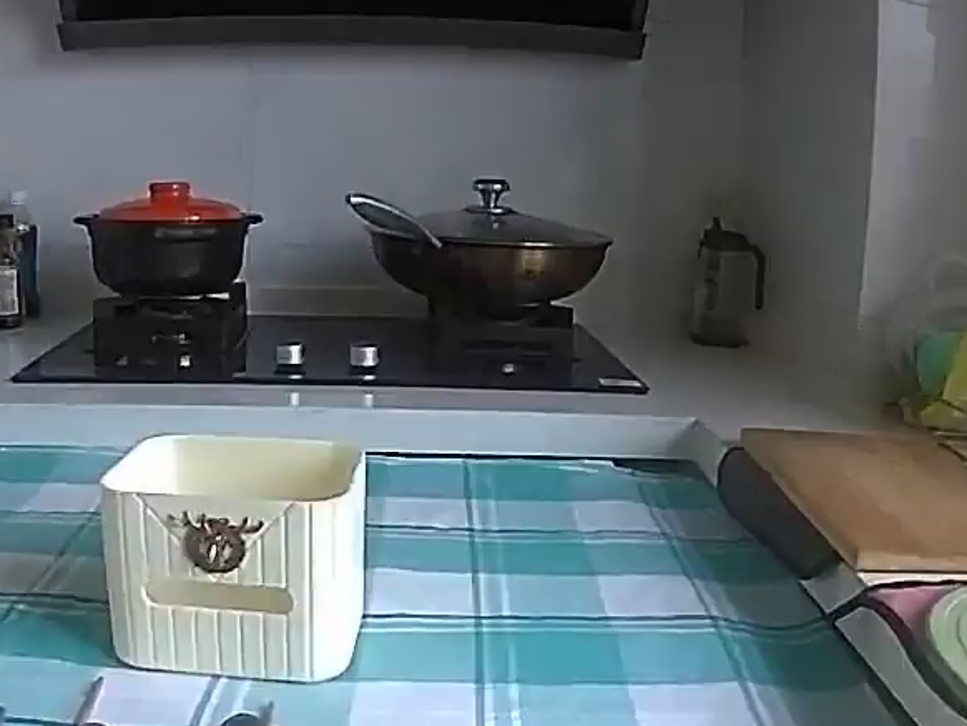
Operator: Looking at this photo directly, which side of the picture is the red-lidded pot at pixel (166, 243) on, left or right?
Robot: Left.
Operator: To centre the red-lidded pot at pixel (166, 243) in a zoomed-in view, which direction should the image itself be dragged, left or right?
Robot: Right.
